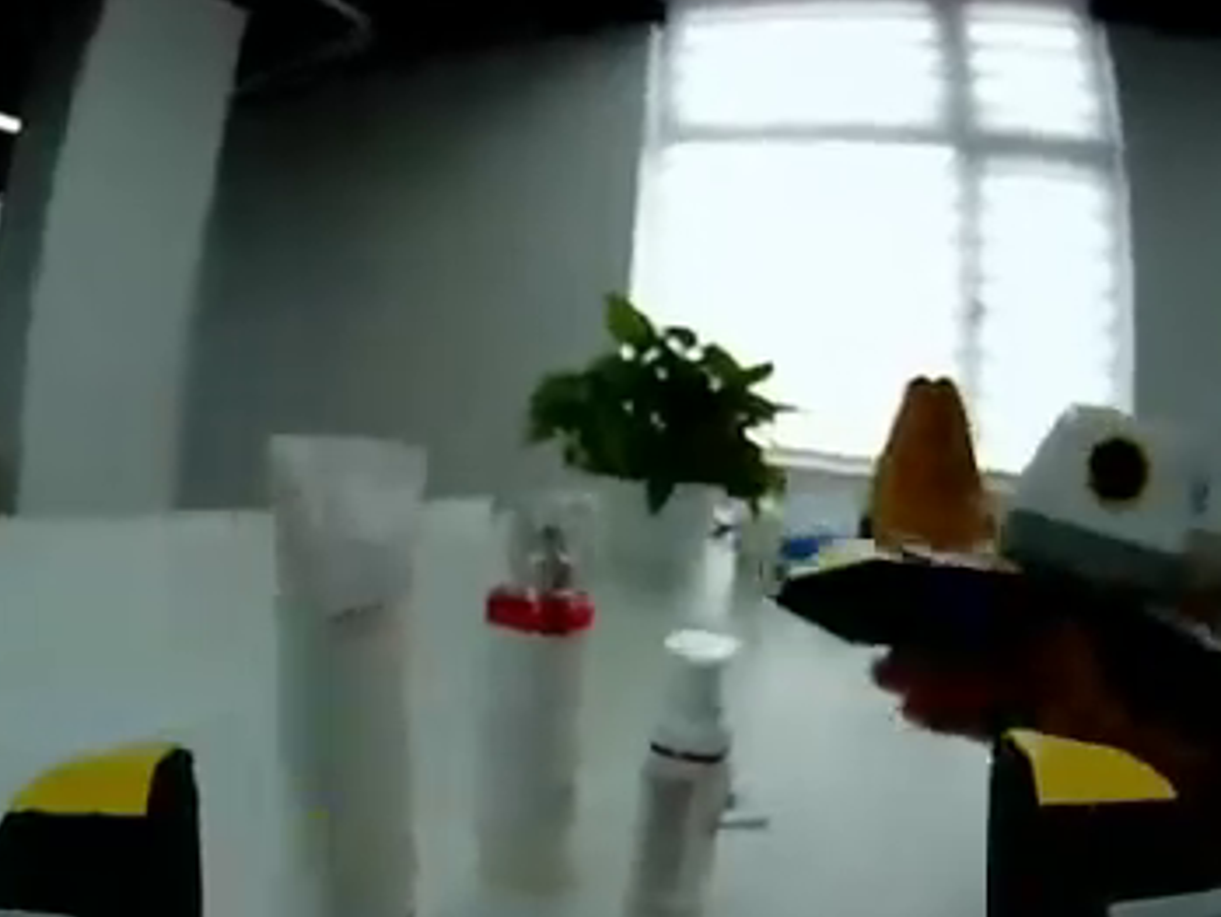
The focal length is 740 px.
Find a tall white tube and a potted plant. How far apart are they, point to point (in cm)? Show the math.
Tall white tube: pixel (348, 495), depth ≈ 18.2 cm
Potted plant: pixel (659, 414), depth ≈ 99.5 cm
Difference across the image ≈ 17.2 cm
Depth difference = 99.5 − 18.2 = 81.3 cm
Distance = √(difference across the image² + depth difference²) = √(17.2² + 81.3²) = 83.1 cm
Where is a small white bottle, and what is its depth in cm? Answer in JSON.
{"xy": [690, 754], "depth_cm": 25.2}
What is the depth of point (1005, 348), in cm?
202.5
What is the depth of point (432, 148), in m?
2.890
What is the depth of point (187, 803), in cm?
8.6
